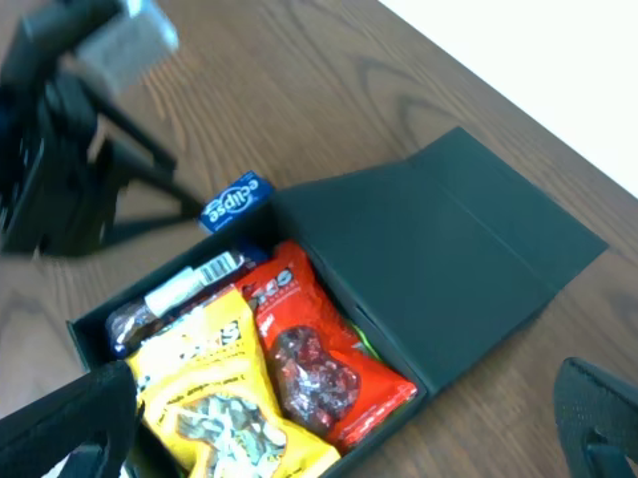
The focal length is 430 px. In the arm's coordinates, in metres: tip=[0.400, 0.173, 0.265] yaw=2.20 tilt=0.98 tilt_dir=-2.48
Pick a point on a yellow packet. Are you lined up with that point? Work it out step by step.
Yellow packet: pixel (213, 417)
Going straight down, the gripper lands at: (355, 463)
Offset right in the picture: about -0.097 m
Offset up in the picture: about 0.028 m
Picture right, in the arm's axes = (cos(yaw), sin(yaw)) = (cos(2.20), sin(2.20)) = (-0.589, 0.808)
Picture up, in the arm's axes = (-sin(yaw), cos(yaw)) = (-0.808, -0.589)
Move = offset right * picture right + offset up * picture up = -0.097 * (-0.589, 0.808) + 0.028 * (-0.808, -0.589) = (0.035, -0.095) m
Target = tip + move = (0.400, 0.173) + (0.035, -0.095) = (0.435, 0.078) m
Distance to move = sqrt(0.035^2 + (-0.095)^2) = 0.101 m
Lined up (within 0.02 m)? 0.101 >= 0.02, so no
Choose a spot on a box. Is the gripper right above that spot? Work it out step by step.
Box: pixel (445, 250)
Going straight down, the gripper lands at: (355, 463)
Offset right in the picture: about 0.082 m
Offset up in the picture: about 0.173 m
Picture right, in the arm's axes = (cos(yaw), sin(yaw)) = (cos(2.20), sin(2.20)) = (-0.589, 0.808)
Picture up, in the arm's axes = (-sin(yaw), cos(yaw)) = (-0.808, -0.589)
Move = offset right * picture right + offset up * picture up = 0.082 * (-0.589, 0.808) + 0.173 * (-0.808, -0.589) = (-0.188, -0.036) m
Target = tip + move = (0.400, 0.173) + (-0.188, -0.036) = (0.212, 0.137) m
Distance to move = sqrt((-0.188)^2 + (-0.036)^2) = 0.191 m
Lined up (within 0.02 m)? 0.191 >= 0.02, so no
